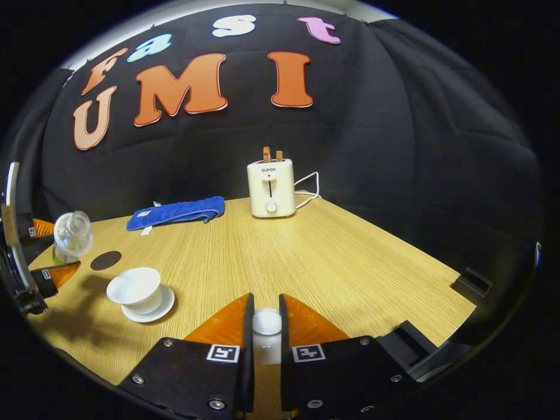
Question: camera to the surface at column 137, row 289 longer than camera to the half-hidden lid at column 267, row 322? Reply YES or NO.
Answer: YES.

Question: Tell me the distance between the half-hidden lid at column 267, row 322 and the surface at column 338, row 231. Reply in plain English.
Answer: Straight-line distance, the half-hidden lid at column 267, row 322 to the surface at column 338, row 231: 36 cm.

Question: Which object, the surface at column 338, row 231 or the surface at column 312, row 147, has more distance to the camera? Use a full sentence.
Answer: Between the surface at column 338, row 231 and the surface at column 312, row 147, the more distant from the lens is the surface at column 312, row 147.

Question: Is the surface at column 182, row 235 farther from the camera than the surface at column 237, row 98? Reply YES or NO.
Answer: NO.

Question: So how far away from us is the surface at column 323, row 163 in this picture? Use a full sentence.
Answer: The camera is separated from the surface at column 323, row 163 by 79 cm.

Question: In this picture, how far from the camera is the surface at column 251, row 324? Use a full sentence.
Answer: The surface at column 251, row 324 is at a depth of 10 cm.

